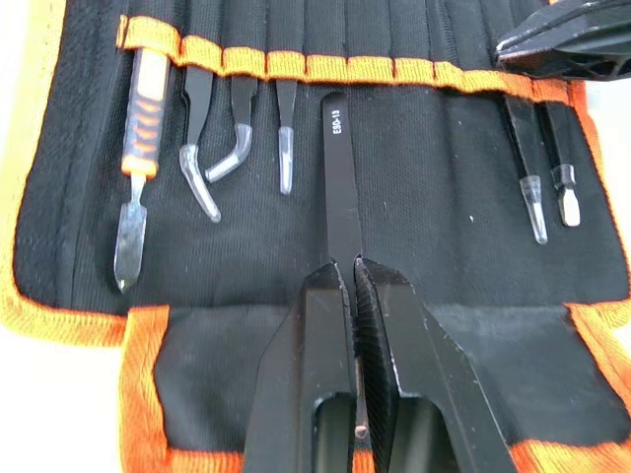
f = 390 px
Operator: What's the camera depth reading for the spot at pixel 96,113?
Robot: 12.4 cm.
Operator: Estimate the distance between the camera and the black tweezers located at 341,177.
Robot: 12.8 cm.
Operator: What depth would a depth sensor at the camera report for the spot at pixel 482,410?
Robot: 5.6 cm.
